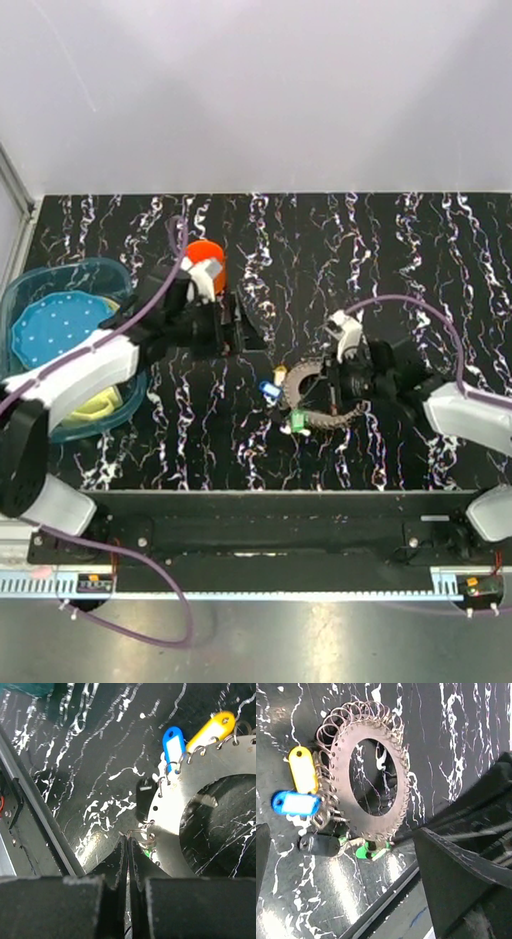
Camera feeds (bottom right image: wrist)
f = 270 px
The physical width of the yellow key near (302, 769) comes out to 2.2 cm.
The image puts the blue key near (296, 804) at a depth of 25.0 cm.
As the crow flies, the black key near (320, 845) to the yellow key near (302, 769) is 8.2 cm.
